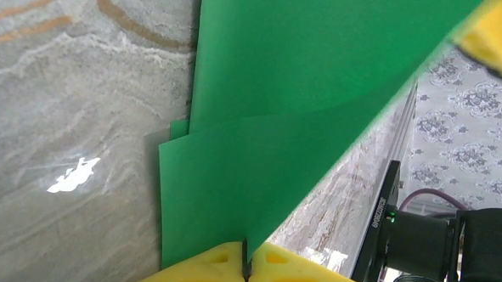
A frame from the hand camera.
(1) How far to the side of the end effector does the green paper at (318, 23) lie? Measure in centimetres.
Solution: Right: 1.6 centimetres
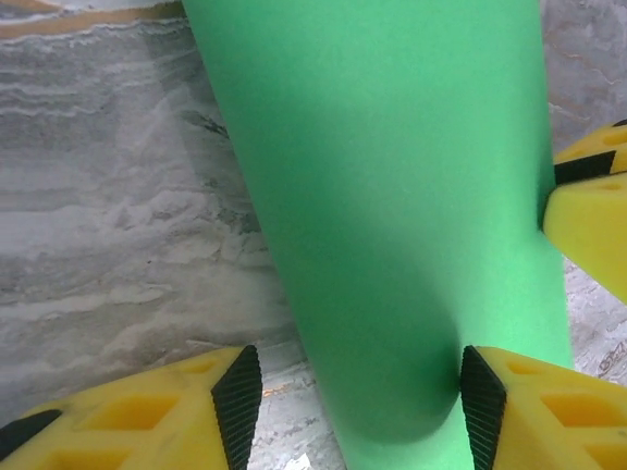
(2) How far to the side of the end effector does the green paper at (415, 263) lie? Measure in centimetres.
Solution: Right: 1.2 centimetres
